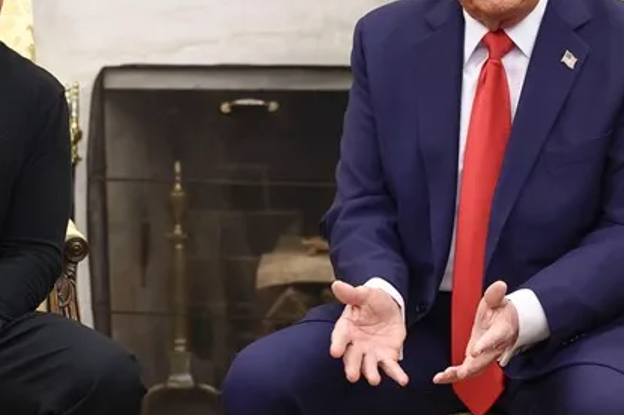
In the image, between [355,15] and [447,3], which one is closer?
[447,3]

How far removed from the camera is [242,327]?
4603 mm

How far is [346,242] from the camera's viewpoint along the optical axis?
2791 millimetres

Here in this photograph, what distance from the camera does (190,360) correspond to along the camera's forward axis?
4612mm

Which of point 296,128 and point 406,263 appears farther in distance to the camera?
point 296,128

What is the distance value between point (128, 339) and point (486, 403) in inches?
80.3

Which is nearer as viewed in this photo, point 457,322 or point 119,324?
point 457,322

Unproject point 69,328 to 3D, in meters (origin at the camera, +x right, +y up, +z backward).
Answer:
(-0.39, -0.20, -2.94)

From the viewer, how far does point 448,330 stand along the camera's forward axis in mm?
2798

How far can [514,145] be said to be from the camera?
2726mm

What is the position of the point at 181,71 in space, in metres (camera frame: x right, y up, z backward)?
(-0.33, 0.34, -4.56)

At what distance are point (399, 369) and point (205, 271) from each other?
6.63ft

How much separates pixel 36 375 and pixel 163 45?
1.90 meters

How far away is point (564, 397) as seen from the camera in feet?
8.38

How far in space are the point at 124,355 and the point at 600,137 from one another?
2.69ft

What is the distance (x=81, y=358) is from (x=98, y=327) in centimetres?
174

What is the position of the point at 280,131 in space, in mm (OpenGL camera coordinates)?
(-78, 187, -4481)

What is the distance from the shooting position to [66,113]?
10.3 feet

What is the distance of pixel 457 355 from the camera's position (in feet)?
8.93

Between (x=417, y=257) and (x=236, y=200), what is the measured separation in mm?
1768

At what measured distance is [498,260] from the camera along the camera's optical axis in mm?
2741
